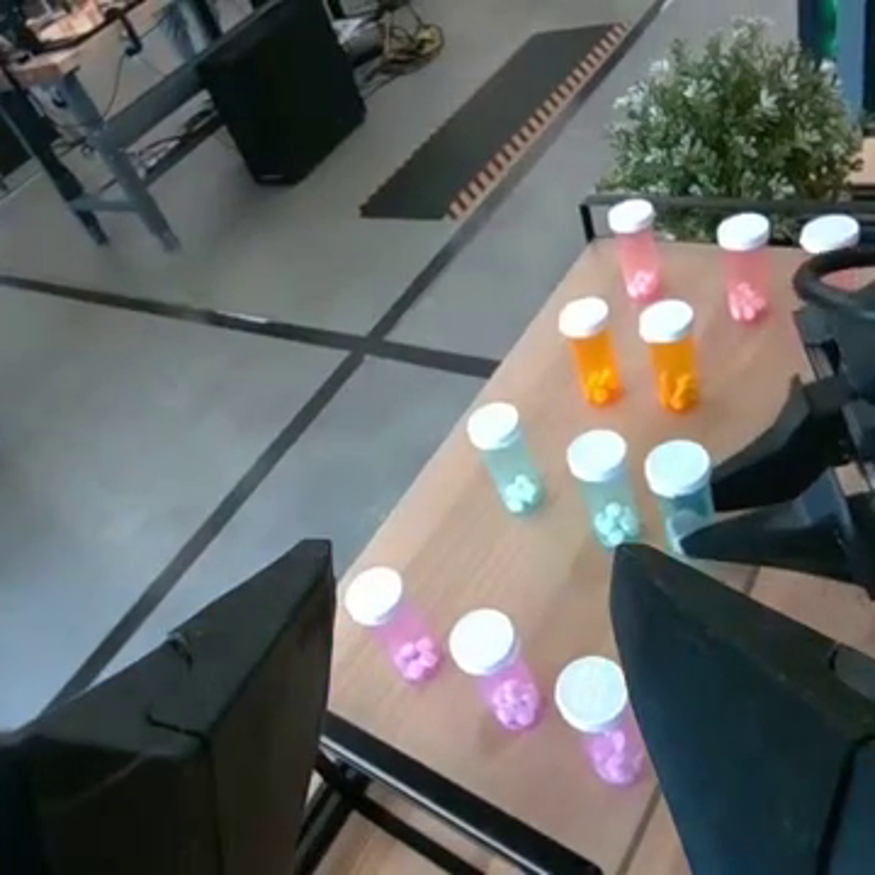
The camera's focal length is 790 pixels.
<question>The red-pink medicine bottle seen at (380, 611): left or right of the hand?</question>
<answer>Left.</answer>
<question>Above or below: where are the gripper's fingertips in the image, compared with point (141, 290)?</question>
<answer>Below.</answer>
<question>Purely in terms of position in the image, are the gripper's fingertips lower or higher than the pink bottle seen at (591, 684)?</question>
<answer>Higher.</answer>
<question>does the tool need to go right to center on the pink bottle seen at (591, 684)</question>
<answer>Yes.</answer>
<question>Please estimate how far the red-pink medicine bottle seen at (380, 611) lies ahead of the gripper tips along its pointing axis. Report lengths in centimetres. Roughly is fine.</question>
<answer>20 cm.</answer>
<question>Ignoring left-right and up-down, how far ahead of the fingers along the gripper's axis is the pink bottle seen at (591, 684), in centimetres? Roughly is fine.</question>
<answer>14 cm.</answer>
